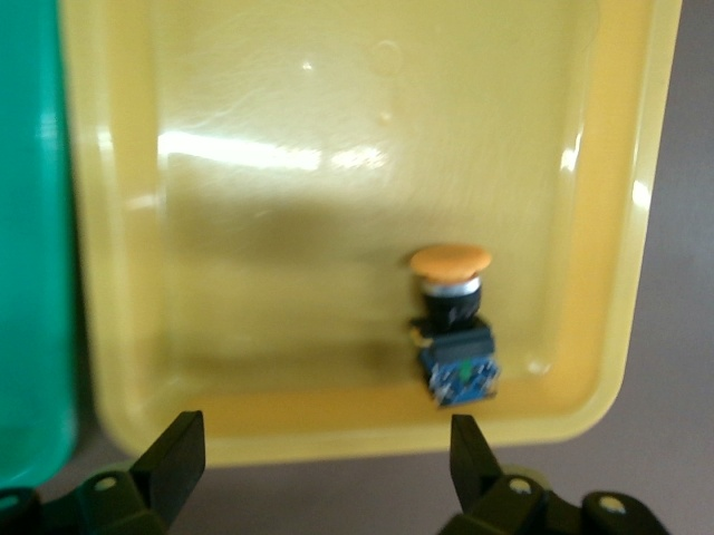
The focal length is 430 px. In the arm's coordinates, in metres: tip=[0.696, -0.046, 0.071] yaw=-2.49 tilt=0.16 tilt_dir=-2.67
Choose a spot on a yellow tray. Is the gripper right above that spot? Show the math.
Yellow tray: pixel (271, 149)
Where the gripper would land: (317, 361)
Gap right in the image ~ -0.020 m
Gap up in the image ~ 0.111 m
Image right, in the arm's axes = (cos(yaw), sin(yaw)) = (cos(-2.49), sin(-2.49)) = (-0.795, -0.606)
Image up, in the arm's axes = (-sin(yaw), cos(yaw)) = (0.606, -0.795)
Move = gap right * image right + gap up * image up = -0.020 * (-0.795, -0.606) + 0.111 * (0.606, -0.795) = (0.083, -0.076) m
Target = tip + move = (0.696, -0.046) + (0.083, -0.076) = (0.779, -0.122) m
Length of the move = sqrt(0.083**2 + (-0.076)**2) = 0.113 m
Lined up (within 0.02 m)? 0.113 >= 0.02, so no
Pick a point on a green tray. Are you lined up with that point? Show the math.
Green tray: pixel (36, 212)
Where the gripper would land: (317, 361)
Gap right in the image ~ -0.126 m
Gap up in the image ~ 0.082 m
Image right, in the arm's axes = (cos(yaw), sin(yaw)) = (cos(-2.49), sin(-2.49)) = (-0.795, -0.606)
Image up, in the arm's axes = (-sin(yaw), cos(yaw)) = (0.606, -0.795)
Move = gap right * image right + gap up * image up = -0.126 * (-0.795, -0.606) + 0.082 * (0.606, -0.795) = (0.150, 0.011) m
Target = tip + move = (0.696, -0.046) + (0.150, 0.011) = (0.846, -0.035) m
Length of the move = sqrt(0.150**2 + 0.011**2) = 0.150 m
Lined up (within 0.02 m)? 0.150 >= 0.02, so no
